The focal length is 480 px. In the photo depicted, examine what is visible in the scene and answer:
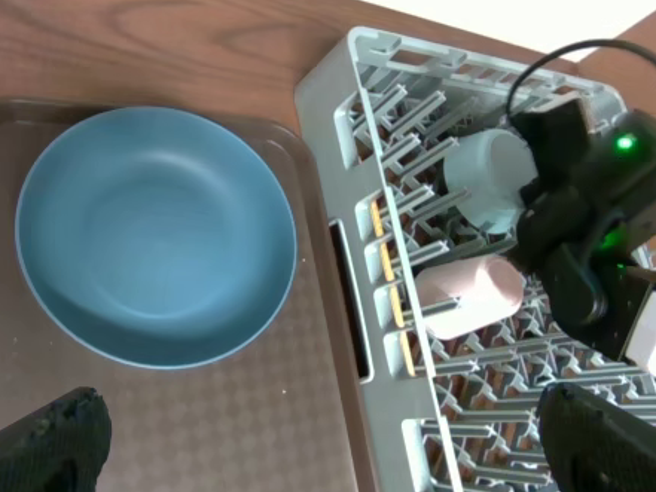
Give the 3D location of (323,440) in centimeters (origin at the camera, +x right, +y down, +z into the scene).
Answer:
(-0.4, 16.9, 41.9)

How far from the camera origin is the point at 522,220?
1.270 ft

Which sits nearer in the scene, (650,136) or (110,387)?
(650,136)

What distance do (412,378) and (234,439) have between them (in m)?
0.15

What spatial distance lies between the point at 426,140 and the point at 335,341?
25.9cm

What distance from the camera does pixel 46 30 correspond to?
40.3 cm

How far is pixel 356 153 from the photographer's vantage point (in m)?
0.44

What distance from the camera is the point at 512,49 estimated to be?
78.3 cm

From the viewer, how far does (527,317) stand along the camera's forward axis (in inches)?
22.64

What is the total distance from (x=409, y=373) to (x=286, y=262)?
0.14 metres

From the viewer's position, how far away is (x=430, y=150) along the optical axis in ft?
1.68

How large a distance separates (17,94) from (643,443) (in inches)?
17.67

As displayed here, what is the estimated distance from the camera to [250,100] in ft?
1.61

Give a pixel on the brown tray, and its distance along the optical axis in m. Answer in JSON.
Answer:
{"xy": [140, 433], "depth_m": 0.349}

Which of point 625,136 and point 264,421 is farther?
point 264,421

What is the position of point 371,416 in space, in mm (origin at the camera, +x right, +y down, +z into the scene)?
(38, 152, 431)

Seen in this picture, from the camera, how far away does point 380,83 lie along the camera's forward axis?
530 millimetres

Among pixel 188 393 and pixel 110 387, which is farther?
pixel 188 393
